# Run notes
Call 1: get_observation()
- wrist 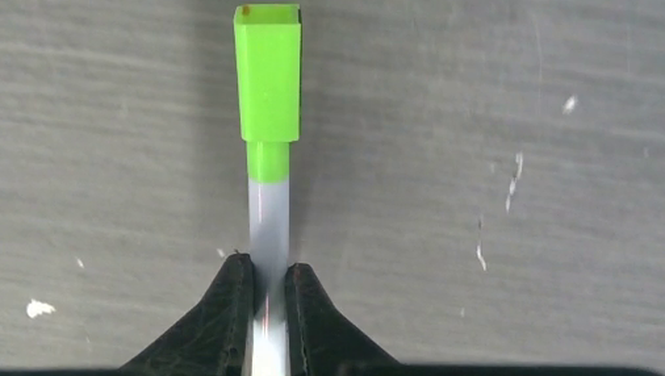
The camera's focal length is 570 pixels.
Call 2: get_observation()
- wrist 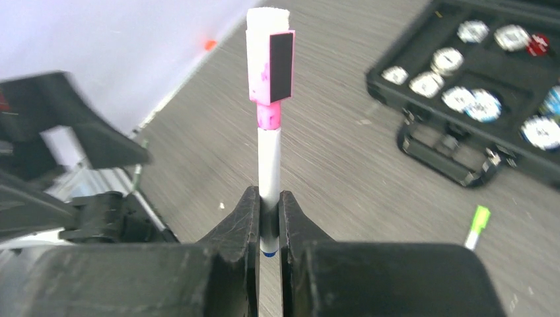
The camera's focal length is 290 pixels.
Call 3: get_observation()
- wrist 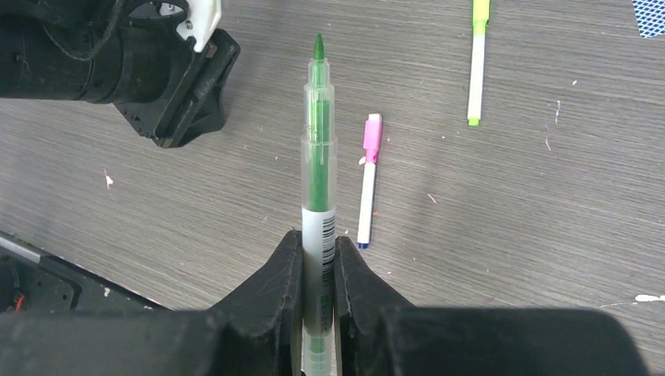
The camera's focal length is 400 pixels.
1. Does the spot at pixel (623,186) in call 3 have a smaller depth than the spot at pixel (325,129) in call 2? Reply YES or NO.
YES
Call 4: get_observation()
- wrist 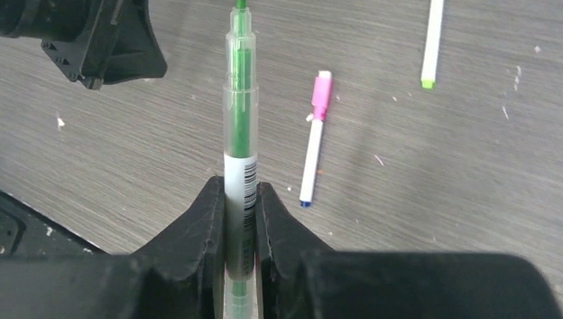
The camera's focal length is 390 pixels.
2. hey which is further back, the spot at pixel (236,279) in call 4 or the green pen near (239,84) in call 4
the spot at pixel (236,279) in call 4
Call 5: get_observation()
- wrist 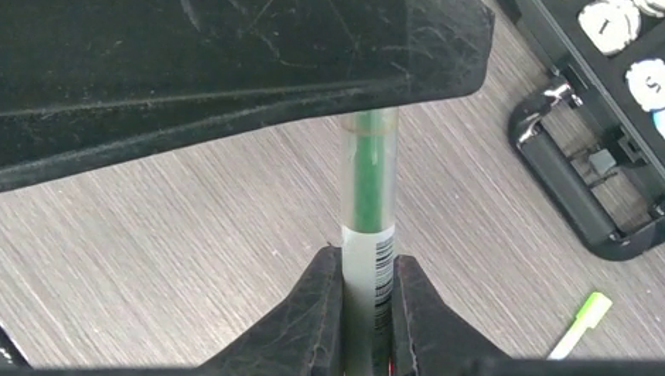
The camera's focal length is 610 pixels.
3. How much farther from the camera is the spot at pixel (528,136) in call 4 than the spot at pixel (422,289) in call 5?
17.8 cm
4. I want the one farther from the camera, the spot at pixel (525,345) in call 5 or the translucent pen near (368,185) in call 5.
the spot at pixel (525,345) in call 5
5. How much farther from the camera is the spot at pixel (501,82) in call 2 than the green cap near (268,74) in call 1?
28.7 cm
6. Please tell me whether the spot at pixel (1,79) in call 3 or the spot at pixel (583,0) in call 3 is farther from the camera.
the spot at pixel (583,0) in call 3
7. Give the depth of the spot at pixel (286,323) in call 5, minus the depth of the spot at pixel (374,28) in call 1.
-3.8 cm
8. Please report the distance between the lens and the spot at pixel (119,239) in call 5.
43.4 cm
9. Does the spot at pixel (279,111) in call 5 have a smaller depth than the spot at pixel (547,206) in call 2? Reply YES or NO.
YES
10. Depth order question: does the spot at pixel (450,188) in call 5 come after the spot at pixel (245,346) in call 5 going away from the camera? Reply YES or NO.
YES
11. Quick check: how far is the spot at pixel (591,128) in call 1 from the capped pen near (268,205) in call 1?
8.7 cm
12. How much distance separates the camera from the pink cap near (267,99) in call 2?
9.7 cm
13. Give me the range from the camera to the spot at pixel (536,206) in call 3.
30.3 cm
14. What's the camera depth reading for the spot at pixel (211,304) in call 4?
8.3 cm
